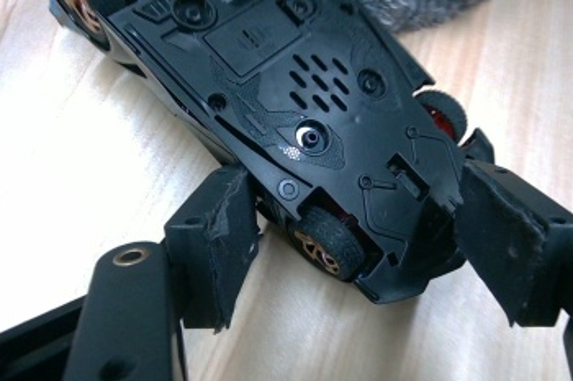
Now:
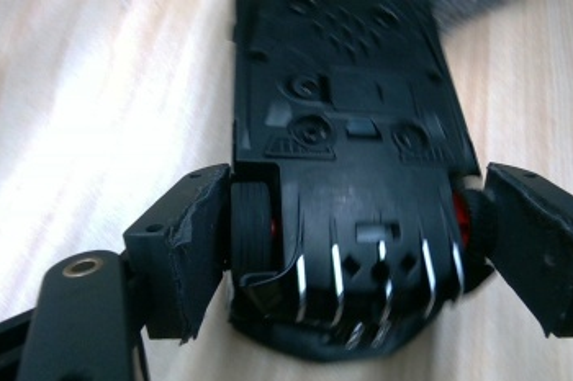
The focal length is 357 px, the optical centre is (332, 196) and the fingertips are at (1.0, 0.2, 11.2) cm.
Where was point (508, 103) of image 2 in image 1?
[493, 96]
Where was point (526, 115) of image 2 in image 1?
[510, 109]
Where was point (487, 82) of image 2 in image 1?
[475, 73]
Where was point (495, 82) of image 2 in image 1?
[483, 74]
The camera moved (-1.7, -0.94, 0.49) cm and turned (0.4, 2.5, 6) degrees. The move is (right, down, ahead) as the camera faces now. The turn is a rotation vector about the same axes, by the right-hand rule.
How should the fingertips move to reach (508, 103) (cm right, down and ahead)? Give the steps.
Same point in image 1: (493, 96)
Lens distortion: small
Without the rotation = (493, 96) rotated by (-0.4, -2.5, -6) degrees = (463, 85)
Disparity in x = 463 - 508 = -45 px
Pixels from centre = 463 - 332 = 131 px
Depth = (focal length × move right - pixels from centre × move ahead) / disparity = (357 × (-1.7) - 131 × 0.49) / (-45) = (-606.9 - 64.19) / (-45) = -671.09 / (-45) = 14.9 cm
Right of the camera = (x - centre x) × depth / focal length = (508 - 332) × 14.9 / 357 = 7.3 cm
Down from the camera = (y - centre y) × depth / focal length = (103 - 196) × 14.9 / 357 = -3.9 cm
From the fingertips = (right, down, depth) - fingertips = (7.3, -3.9, 14.9) - (1.0, 0.2, 11.2) = (6.3, -4.1, 3.7) cm
Between the fingers? no
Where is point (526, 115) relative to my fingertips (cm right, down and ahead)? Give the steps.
Same point in image 1: (510, 109)
Lens distortion: small
Without the rotation = (510, 109) rotated by (-0.4, -2.5, -6) degrees = (481, 96)
Disparity in x = 481 - 526 = -45 px
Pixels from centre = 481 - 332 = 149 px
Depth = (focal length × move right - pixels from centre × move ahead) / disparity = (357 × (-1.7) - 149 × 0.49) / (-45) = (-606.9 - 73.01) / (-45) = -679.91 / (-45) = 15.1 cm
Right of the camera = (x - centre x) × depth / focal length = (526 - 332) × 15.1 / 357 = 8.2 cm
Down from the camera = (y - centre y) × depth / focal length = (115 - 196) × 15.1 / 357 = -3.4 cm
From the fingertips = (right, down, depth) - fingertips = (8.2, -3.4, 15.1) - (1.0, 0.2, 11.2) = (7.2, -3.6, 3.9) cm
Between the fingers? no
